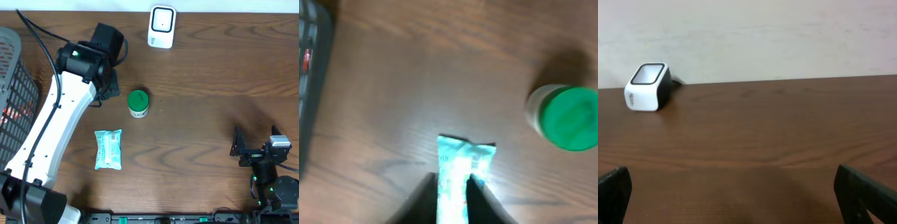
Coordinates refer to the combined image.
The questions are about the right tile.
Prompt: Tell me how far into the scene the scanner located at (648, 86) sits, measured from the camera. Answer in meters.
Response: 0.459 m.

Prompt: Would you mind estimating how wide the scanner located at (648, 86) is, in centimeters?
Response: 11.6 cm.

